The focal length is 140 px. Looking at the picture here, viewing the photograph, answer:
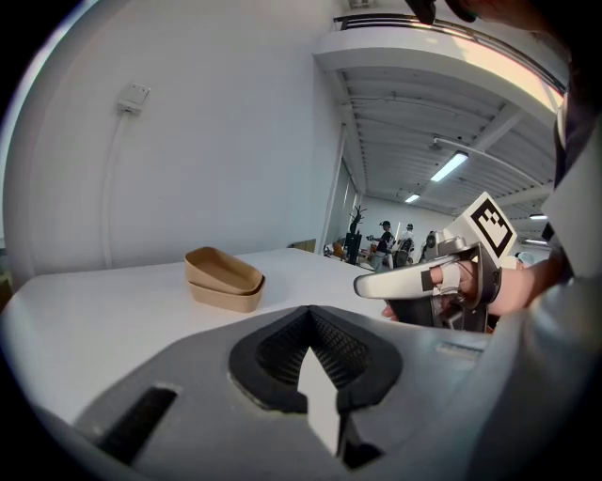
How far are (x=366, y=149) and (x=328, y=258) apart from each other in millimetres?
2763

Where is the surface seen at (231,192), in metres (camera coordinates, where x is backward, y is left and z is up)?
(-0.589, 0.319, 0.217)

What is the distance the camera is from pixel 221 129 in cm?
44.4

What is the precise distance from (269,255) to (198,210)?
0.367 meters

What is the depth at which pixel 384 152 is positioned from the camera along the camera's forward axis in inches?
90.48

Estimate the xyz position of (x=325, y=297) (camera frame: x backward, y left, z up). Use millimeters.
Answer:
(-376, -66, -161)

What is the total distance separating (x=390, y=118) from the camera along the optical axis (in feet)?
4.578

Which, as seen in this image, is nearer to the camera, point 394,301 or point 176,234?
point 394,301

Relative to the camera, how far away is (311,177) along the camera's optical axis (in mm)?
1247

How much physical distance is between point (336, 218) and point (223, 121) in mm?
2835

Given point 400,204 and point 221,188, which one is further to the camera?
point 400,204

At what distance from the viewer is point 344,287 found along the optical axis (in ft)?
1.472

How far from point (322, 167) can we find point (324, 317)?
156.3 cm

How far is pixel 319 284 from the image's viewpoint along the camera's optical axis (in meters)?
0.456

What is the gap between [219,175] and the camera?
512 mm

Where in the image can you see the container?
(224,279)

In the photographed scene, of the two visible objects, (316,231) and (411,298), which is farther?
(316,231)

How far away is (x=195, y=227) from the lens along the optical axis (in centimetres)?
47.6
